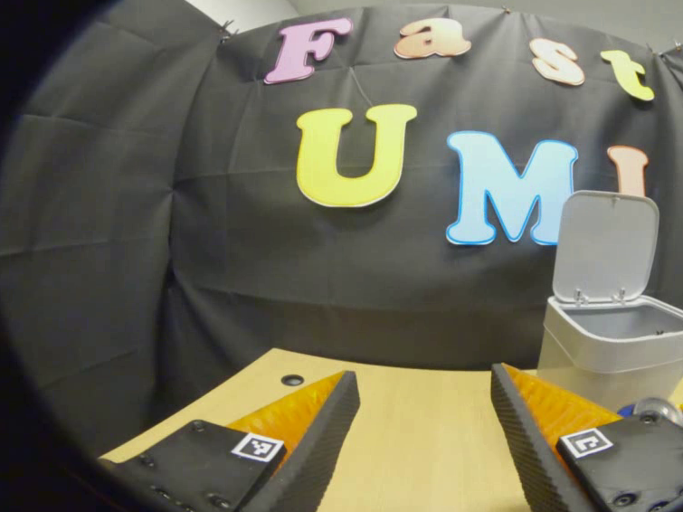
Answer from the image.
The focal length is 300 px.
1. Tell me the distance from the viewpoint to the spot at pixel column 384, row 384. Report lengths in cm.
Somewhere near 64.1 centimeters.
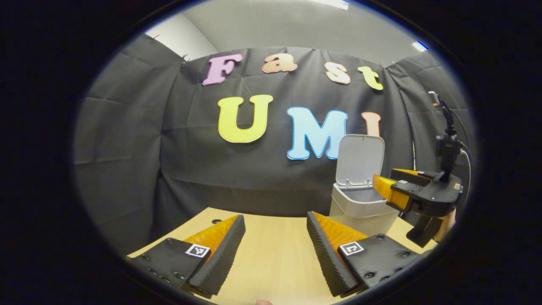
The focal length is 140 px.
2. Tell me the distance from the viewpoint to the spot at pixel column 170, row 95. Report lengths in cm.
Somewhere near 78.3 centimeters.
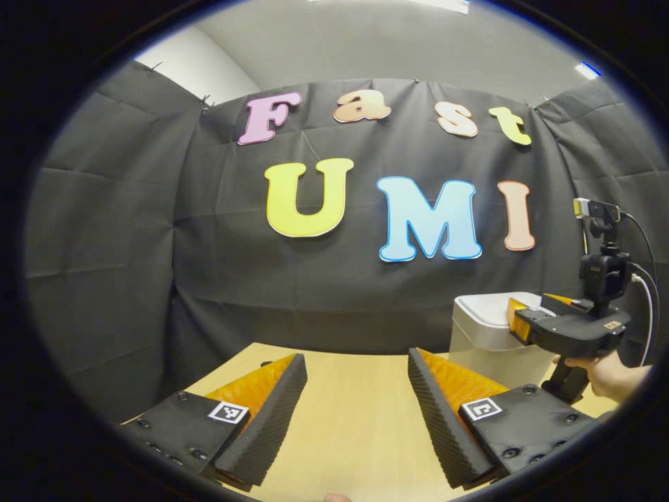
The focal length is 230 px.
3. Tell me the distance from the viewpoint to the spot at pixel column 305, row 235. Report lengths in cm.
Somewhere near 77.7 centimeters.
